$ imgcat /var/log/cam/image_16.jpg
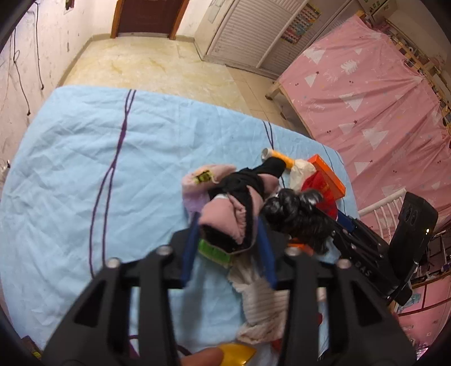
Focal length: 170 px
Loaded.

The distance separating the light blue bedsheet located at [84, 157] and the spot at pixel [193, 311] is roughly 172 millimeters.
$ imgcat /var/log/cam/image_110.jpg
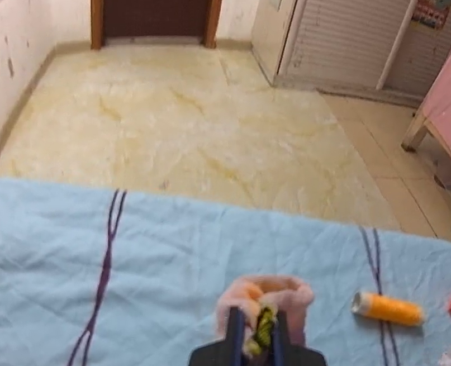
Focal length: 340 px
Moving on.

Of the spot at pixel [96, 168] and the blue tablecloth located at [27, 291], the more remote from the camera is the spot at pixel [96, 168].
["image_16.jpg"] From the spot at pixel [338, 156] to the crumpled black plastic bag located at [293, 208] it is 318 millimeters.
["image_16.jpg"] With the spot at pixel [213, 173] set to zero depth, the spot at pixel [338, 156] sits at 213 millimeters.
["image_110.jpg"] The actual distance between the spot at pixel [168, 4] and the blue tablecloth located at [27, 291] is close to 2410 millimeters.
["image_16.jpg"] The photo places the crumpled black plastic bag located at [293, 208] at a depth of 135 millimeters.
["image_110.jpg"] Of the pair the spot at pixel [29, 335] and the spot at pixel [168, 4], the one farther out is the spot at pixel [168, 4].
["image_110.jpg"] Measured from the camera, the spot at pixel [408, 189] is 1555 millimeters away.
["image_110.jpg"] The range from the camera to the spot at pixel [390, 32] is 1872 millimeters.
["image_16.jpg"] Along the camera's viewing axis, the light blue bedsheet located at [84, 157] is 124 millimeters out.
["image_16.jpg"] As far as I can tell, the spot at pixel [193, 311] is 112 millimeters from the camera.
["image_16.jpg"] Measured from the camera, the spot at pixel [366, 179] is 1064 millimeters away.
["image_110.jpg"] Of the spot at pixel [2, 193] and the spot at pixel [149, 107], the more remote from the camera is the spot at pixel [149, 107].
